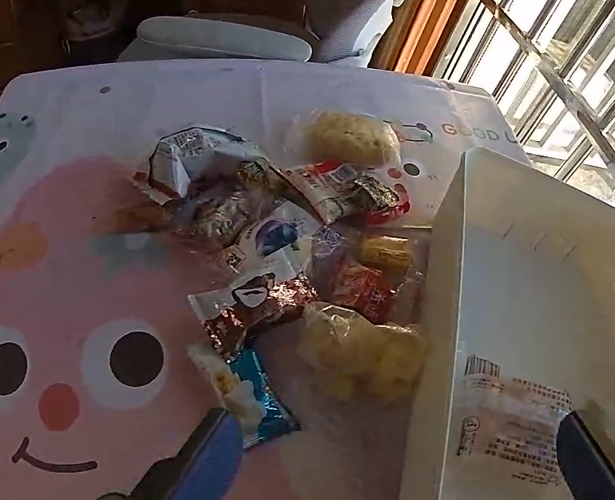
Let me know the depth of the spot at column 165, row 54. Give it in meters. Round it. Around 0.52 m.
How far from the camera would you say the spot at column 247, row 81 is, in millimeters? Around 500 mm.
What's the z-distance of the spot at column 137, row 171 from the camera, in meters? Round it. Around 0.40 m.
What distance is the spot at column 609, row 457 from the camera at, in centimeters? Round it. Around 7 cm.
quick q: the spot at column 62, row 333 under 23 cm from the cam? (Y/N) N.
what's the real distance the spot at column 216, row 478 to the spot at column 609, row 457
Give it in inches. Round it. Around 4 in.
